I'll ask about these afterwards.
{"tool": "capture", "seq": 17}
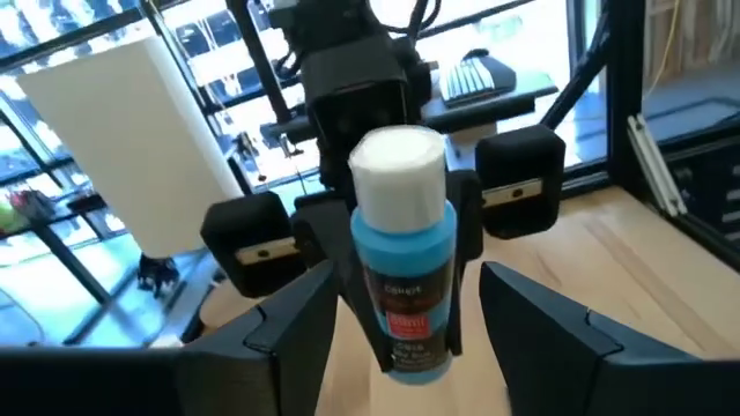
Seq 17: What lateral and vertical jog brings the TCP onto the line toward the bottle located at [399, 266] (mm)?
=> left by 3, up by 4
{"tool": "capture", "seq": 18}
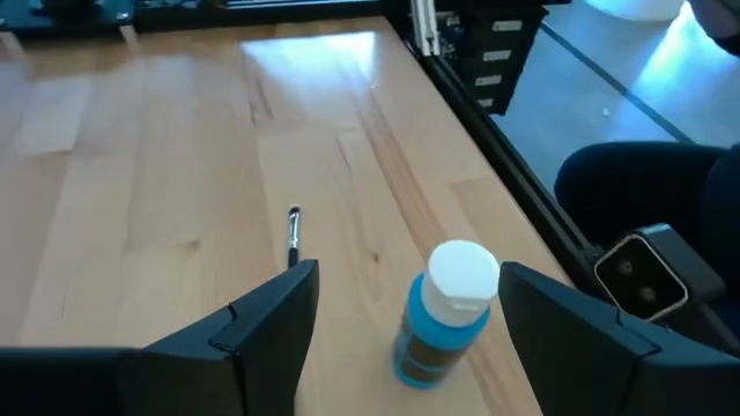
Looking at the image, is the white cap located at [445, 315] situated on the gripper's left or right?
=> right
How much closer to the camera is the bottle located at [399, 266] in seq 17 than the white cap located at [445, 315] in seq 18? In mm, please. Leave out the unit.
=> 29
